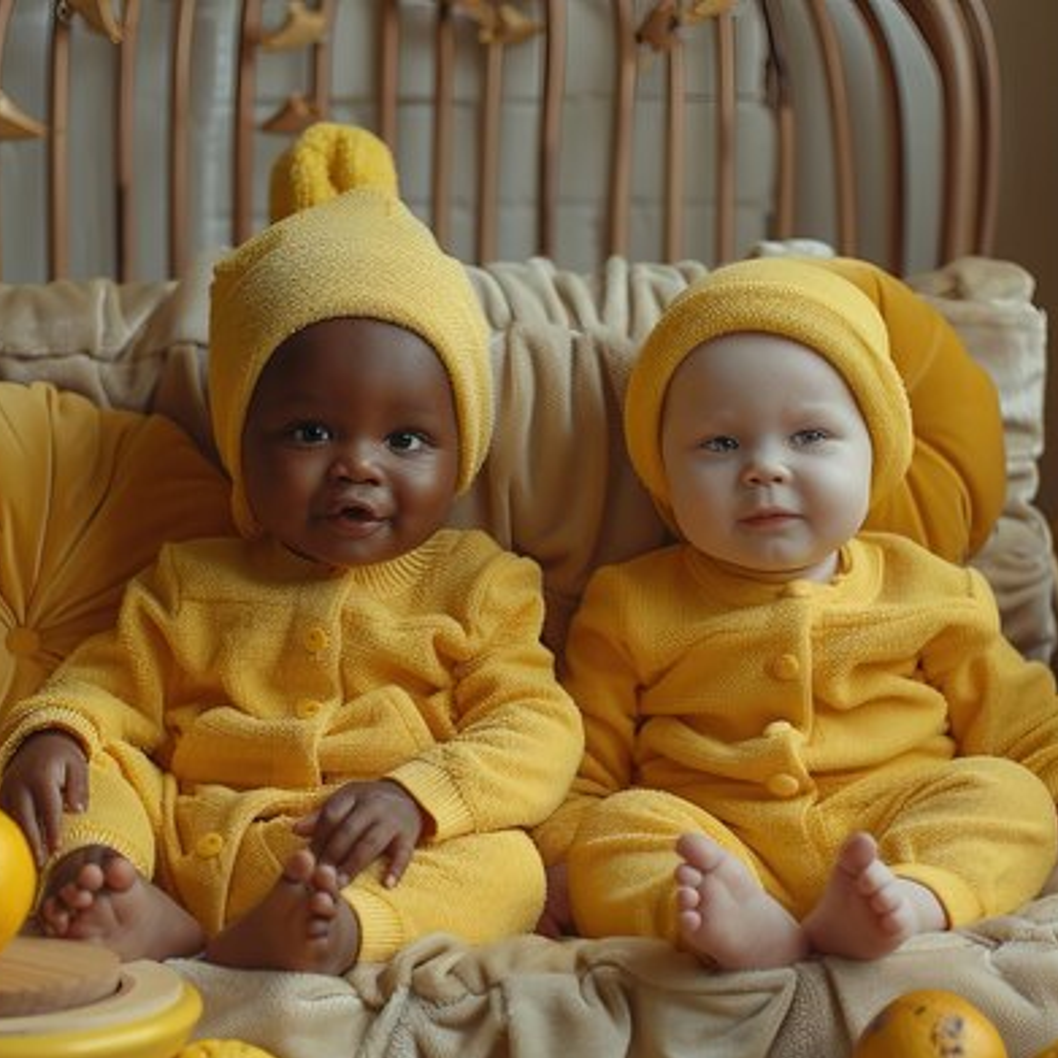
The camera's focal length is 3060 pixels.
> How far does the yellow knit hat at pixel (339, 280) lie from the point of view of this shot?
5.6 feet
> How far does the surface at (626, 526) lie from the point of view of this shot?
6.0 feet
> How far does the surface at (742, 304) lie from the point of view of this shot?
5.6 feet
> How far does the yellow fleece romper at pixel (813, 734) lie from the point of view of this shot?
5.6 feet
> How far does the surface at (244, 953) lie from the point of view of this shot?
4.9 feet
> How far does the surface at (326, 480) lie from the point of view of this shot?
5.5 feet
